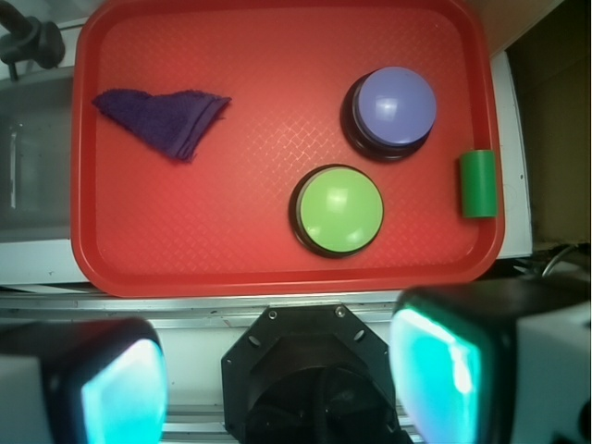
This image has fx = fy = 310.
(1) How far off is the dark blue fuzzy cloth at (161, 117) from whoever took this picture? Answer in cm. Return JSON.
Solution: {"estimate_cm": 28.0}
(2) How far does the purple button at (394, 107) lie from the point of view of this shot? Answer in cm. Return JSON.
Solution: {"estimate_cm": 26.1}
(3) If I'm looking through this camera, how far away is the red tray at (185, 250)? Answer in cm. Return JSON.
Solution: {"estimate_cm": 28.6}
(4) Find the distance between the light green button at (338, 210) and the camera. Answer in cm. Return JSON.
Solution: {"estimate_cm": 25.8}
